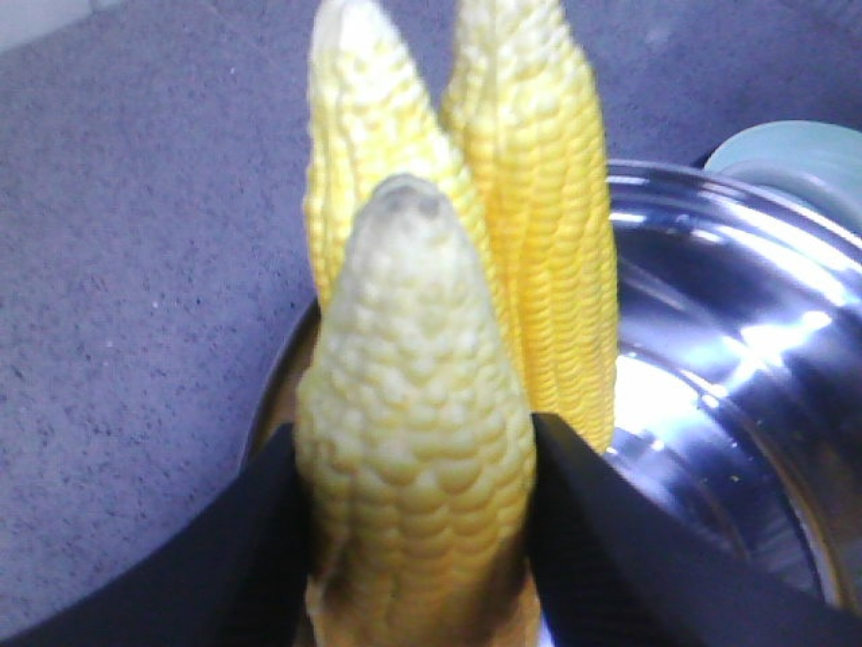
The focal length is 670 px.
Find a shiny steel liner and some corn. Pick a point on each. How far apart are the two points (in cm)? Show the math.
Shiny steel liner: at (737, 437), depth ≈ 27.0 cm
Corn: at (418, 454), depth ≈ 9.2 cm
Difference in the image plane ≈ 13.4 cm
Depth difference = 27.0 - 9.2 = 17.8 cm
Straight-line distance = sqrt(difference in the image plane^2 + depth difference^2) = sqrt(13.4^2 + 17.8^2) = 22.3 cm
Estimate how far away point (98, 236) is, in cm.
35.8
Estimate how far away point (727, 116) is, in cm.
47.0
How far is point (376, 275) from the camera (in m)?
0.086
